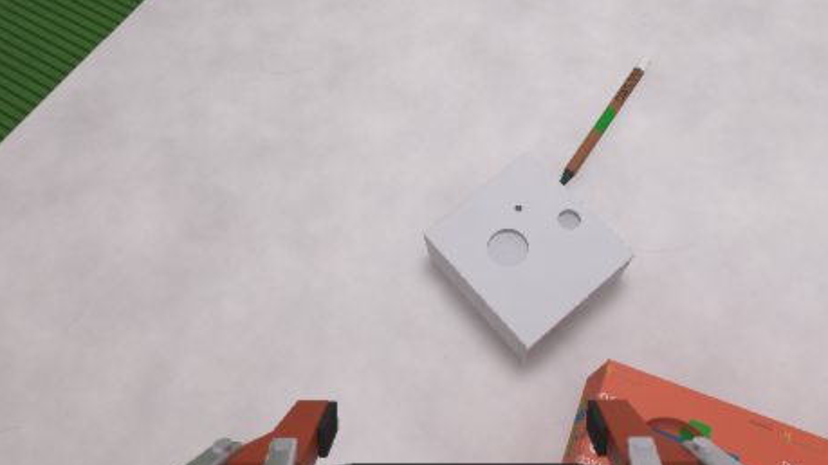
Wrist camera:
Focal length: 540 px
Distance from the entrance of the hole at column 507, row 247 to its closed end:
5 mm
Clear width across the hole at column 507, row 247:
24 mm
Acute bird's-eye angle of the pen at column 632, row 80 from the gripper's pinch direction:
56°
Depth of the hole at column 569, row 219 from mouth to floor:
6 mm
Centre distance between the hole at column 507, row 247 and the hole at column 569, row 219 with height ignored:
40 mm
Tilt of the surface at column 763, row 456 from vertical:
90°
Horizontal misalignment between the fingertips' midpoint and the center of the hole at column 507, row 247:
104 mm
